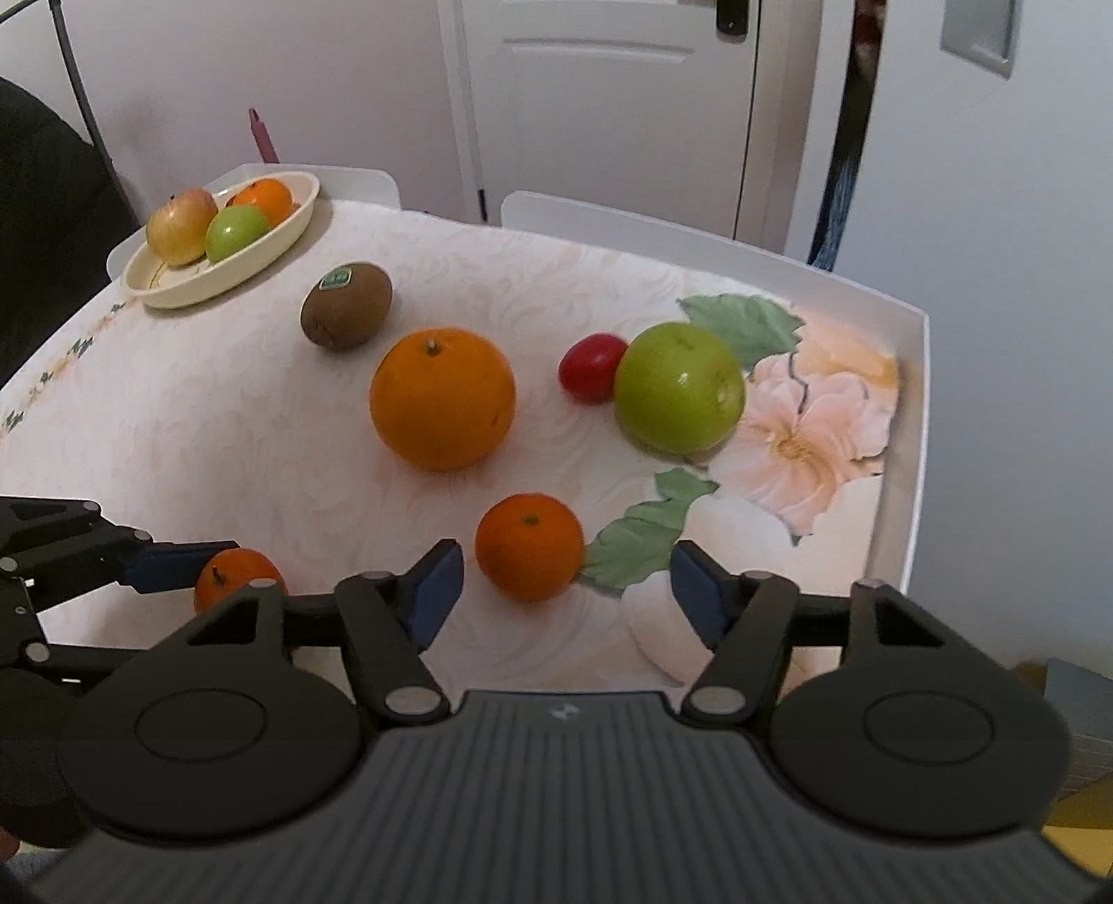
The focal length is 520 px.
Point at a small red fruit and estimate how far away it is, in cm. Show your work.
Position in the image: (590, 366)
Endpoints: (578, 402), (600, 333)
Apparent size = sqrt((600 - 578)**2 + (402 - 333)**2) = 72 px
True size ~ 3.3 cm
Distance from the camera = focal length * true size / apparent size = 520 * 3.3 / 72 = 23.8 cm
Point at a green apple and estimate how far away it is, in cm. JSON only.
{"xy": [678, 386], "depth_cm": 18.9}
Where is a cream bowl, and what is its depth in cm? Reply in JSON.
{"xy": [208, 293], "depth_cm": 31.1}
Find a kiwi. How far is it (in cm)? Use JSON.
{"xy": [345, 306], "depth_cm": 25.1}
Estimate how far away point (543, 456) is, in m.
0.220
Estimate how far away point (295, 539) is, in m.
0.194
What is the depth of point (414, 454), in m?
0.198
